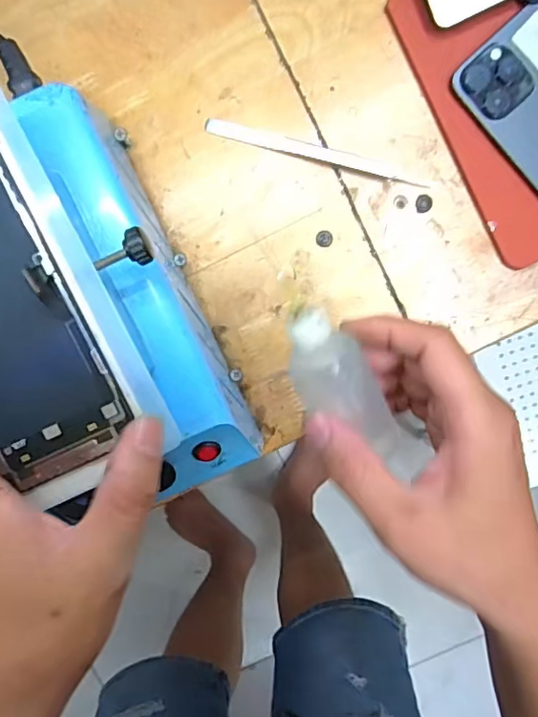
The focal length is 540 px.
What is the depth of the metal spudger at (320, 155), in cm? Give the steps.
Edge pixels: (205, 124), (430, 182)
True size ≈ 15.8 cm
Size in the image = √((430 - 205)² + (182 - 124)²) = 232 px
Depth = focal length · true size / size in the image = 540 · 15.8 / 232 = 36.8 cm
